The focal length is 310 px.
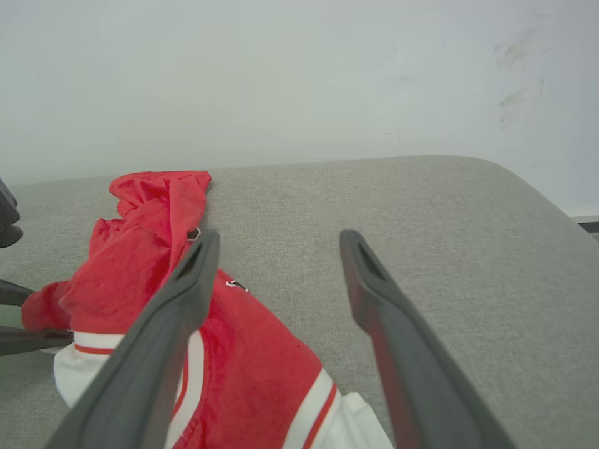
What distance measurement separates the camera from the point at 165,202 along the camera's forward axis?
330mm

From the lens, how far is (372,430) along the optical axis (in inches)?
7.42

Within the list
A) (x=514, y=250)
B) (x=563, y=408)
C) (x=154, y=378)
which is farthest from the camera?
(x=514, y=250)

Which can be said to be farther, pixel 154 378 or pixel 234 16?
pixel 234 16

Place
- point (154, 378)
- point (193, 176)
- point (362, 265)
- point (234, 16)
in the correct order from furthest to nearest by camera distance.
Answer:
point (234, 16)
point (193, 176)
point (362, 265)
point (154, 378)

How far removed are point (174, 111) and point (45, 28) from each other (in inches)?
9.29

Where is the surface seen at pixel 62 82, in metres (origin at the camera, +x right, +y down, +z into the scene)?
(-0.423, -0.255, 0.502)

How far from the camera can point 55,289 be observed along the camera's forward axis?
231 mm

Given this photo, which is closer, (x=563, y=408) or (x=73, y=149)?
(x=563, y=408)

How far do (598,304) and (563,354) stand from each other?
0.072 metres

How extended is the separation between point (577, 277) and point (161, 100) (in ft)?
2.049

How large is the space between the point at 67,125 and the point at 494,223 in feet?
2.344

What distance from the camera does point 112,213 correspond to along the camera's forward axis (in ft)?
1.188

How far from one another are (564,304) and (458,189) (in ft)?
0.575

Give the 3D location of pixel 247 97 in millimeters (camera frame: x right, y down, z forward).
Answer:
(-95, -232, 547)

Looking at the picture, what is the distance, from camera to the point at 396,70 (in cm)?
54.3

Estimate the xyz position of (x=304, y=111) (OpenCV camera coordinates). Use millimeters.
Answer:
(8, -212, 573)

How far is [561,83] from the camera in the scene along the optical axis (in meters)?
0.584

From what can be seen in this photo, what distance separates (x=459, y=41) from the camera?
0.525 metres

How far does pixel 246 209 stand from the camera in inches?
14.11

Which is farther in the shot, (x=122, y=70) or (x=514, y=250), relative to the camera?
(x=122, y=70)

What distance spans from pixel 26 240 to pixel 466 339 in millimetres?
454

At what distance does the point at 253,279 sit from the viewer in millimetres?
275
